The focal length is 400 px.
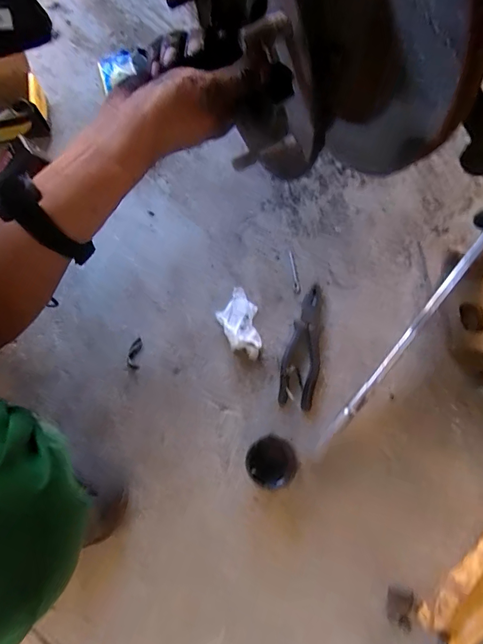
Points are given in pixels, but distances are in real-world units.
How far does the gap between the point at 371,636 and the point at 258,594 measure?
0.516 ft

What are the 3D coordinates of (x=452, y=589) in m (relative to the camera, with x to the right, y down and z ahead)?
(0.275, 0.348, 0.515)

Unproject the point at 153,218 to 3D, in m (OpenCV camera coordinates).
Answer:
(-0.147, -0.171, 0.656)

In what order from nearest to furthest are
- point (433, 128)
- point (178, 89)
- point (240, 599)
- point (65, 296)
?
point (178, 89), point (433, 128), point (240, 599), point (65, 296)

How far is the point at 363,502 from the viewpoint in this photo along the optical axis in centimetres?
57.5

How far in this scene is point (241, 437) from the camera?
0.585 m

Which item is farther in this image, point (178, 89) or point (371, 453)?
point (371, 453)

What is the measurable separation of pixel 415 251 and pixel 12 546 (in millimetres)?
664

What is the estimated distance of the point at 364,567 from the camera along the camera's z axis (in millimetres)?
551

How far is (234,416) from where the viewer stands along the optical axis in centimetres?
59.3

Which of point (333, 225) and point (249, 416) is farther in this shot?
point (333, 225)

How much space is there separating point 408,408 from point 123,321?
463mm

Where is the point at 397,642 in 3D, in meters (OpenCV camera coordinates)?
(0.208, 0.426, 0.526)

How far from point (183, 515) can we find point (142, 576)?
9.3 centimetres

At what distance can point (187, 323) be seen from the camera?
61.7 cm

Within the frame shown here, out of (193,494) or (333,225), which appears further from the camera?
(333,225)

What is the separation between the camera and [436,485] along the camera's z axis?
585 millimetres

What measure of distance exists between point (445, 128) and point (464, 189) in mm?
466

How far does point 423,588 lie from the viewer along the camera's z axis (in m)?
0.537

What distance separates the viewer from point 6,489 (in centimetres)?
20.6

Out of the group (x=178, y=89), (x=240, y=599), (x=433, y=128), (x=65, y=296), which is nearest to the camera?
(x=178, y=89)

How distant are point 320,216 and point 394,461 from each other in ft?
1.338

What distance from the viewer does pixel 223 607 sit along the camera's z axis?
1.779 ft
